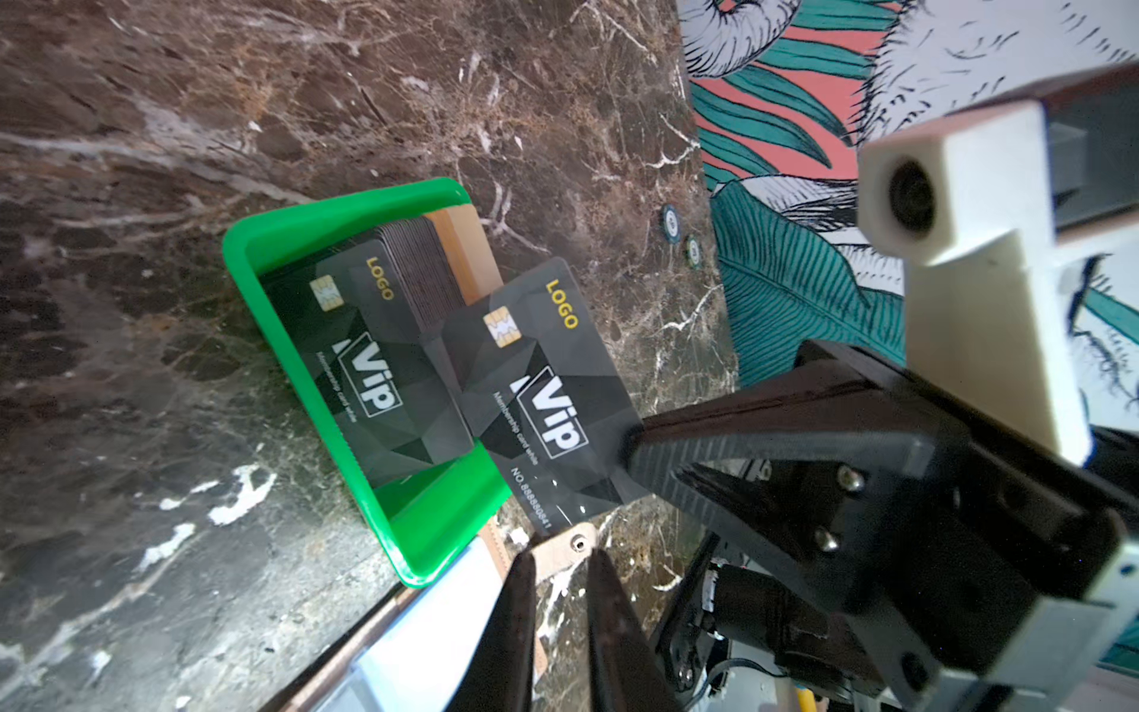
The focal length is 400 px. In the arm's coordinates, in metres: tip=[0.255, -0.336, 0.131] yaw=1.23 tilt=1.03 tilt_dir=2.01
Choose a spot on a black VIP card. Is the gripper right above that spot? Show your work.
Black VIP card: at (519, 357)
Going straight down, the gripper lands at: (392, 525)
Error right in the image ≈ 0.010 m
Error up in the image ≈ 0.051 m
Image right, in the arm's axes = (cos(yaw), sin(yaw)) = (cos(1.23), sin(1.23)) = (0.334, 0.942)
Image up, in the arm's axes = (-sin(yaw), cos(yaw)) = (-0.942, 0.334)
Move = error right × image right + error up × image up = 0.010 × (0.334, 0.942) + 0.051 × (-0.942, 0.334) = (-0.045, 0.026) m
Target = tip + move = (0.255, -0.336) + (-0.045, 0.026) = (0.210, -0.310) m
Length of the move = √((-0.045)² + 0.026²) = 0.052 m
Lined up (within 0.02 m)? 0.052 ≥ 0.02, so no
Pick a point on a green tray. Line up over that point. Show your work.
Green tray: at (425, 515)
Going straight down, the gripper lands at: (392, 525)
Error right in the image ≈ 0.028 m
Error up in the image ≈ -0.005 m, ignoring height (the point only appears above the landing spot because of the viewpoint)
Image right, in the arm's axes = (cos(yaw), sin(yaw)) = (cos(1.23), sin(1.23)) = (0.334, 0.942)
Image up, in the arm's axes = (-sin(yaw), cos(yaw)) = (-0.942, 0.334)
Move = error right × image right + error up × image up = 0.028 × (0.334, 0.942) + (-0.005) × (-0.942, 0.334) = (0.014, 0.025) m
Target = tip + move = (0.255, -0.336) + (0.014, 0.025) = (0.269, -0.311) m
Length of the move = √(0.014² + 0.025²) = 0.029 m
Lined up before moving (within 0.02 m)? 0.029 ≥ 0.02, so no
